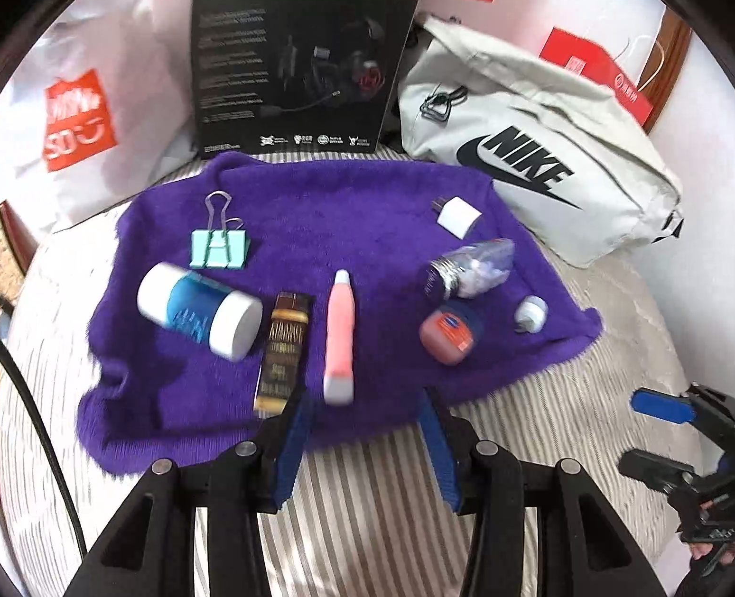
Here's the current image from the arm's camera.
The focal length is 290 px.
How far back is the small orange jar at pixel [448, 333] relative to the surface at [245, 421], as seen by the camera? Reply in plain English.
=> 3.4 centimeters behind.
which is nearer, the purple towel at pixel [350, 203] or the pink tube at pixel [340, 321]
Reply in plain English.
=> The pink tube is closer to the camera.
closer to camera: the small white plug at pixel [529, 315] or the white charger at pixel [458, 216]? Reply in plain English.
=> Going with the small white plug.
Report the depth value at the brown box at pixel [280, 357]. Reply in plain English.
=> 15.5 centimeters, roughly.
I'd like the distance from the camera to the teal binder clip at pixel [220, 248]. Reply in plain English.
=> I'd say 18.6 centimeters.
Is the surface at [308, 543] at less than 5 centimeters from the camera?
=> No
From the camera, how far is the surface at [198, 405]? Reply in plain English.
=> 13.9 centimeters.
